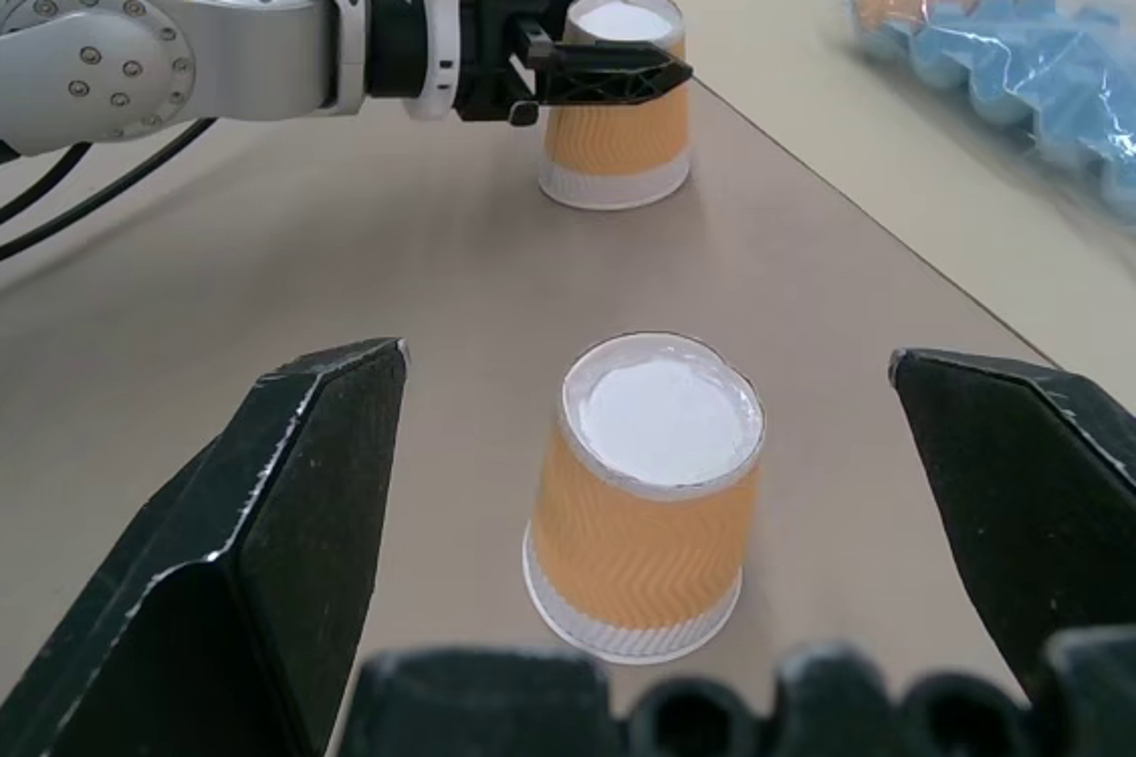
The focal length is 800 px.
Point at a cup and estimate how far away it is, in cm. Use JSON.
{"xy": [646, 503], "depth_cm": 19.6}
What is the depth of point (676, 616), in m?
0.227
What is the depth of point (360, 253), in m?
0.356
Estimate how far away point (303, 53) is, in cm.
28.1
